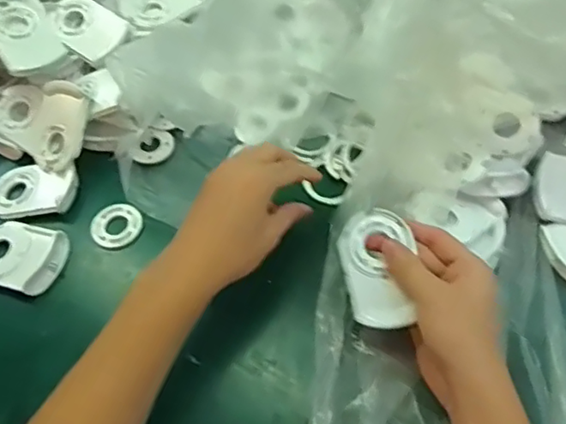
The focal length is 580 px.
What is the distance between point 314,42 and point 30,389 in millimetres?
407

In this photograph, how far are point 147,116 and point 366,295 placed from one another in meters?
0.268

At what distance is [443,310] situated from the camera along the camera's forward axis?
407mm

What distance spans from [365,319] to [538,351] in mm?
128

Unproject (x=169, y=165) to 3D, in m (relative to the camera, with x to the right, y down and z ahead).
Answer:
(-0.112, -0.047, 0.570)

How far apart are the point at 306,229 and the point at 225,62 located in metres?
0.223

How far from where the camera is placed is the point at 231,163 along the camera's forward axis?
0.447 metres

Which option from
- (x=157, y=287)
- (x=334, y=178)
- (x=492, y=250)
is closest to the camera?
(x=157, y=287)

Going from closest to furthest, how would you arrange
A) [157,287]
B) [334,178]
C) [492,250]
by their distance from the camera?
[157,287], [492,250], [334,178]

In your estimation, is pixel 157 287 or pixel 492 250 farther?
pixel 492 250

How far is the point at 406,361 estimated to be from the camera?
447 mm

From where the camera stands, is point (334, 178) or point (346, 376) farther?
point (334, 178)

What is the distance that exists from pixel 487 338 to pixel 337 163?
0.709ft

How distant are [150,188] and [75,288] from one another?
10.9cm

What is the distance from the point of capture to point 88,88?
0.571 meters

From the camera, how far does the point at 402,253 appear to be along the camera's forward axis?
0.427 meters

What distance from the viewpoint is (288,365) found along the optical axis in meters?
0.461

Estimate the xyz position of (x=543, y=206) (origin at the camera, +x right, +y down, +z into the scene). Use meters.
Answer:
(0.220, -0.007, 0.494)

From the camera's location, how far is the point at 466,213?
49.5 centimetres

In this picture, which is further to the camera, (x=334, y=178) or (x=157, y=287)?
(x=334, y=178)

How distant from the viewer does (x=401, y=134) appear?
0.479 meters

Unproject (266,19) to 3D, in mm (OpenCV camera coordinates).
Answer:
(-19, -217, 630)

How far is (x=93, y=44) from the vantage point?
592 millimetres
